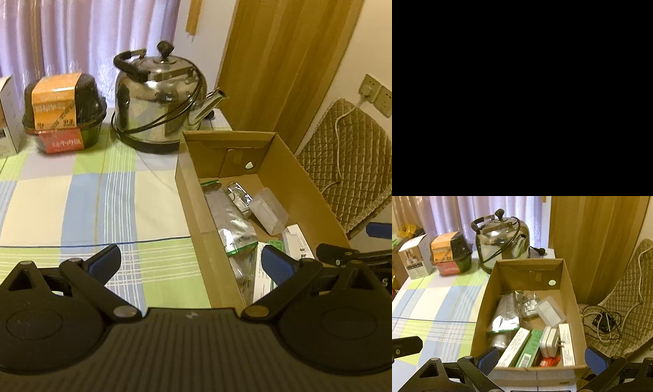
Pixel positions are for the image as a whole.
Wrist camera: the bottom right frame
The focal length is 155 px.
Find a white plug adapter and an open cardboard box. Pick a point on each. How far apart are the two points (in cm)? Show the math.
White plug adapter: at (550, 342), depth ~ 34.3 cm
Open cardboard box: at (483, 313), depth ~ 33.8 cm
Gap across the image ~ 16.6 cm
Depth gap = 34.3 - 33.8 = 0.5 cm
Total distance = sqrt(gap across the image**2 + depth gap**2) = sqrt(16.6**2 + 0.5**2) = 16.6 cm
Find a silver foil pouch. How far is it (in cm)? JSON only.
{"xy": [503, 317], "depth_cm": 37.2}
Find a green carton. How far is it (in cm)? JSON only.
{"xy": [531, 348], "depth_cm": 34.2}
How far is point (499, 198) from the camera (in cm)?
116.5
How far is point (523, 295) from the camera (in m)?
0.53
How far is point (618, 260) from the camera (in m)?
0.80
